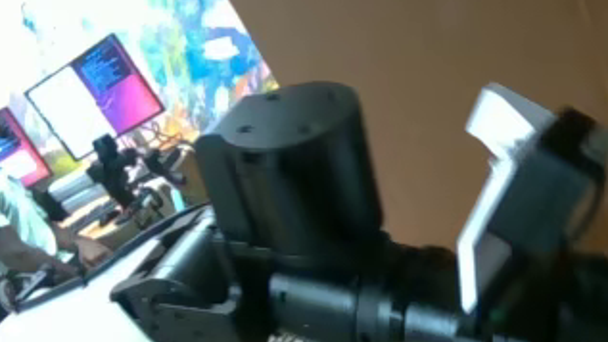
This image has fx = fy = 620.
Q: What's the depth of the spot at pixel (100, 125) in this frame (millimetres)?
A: 3159
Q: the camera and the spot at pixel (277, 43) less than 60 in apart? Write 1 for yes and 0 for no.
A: 1
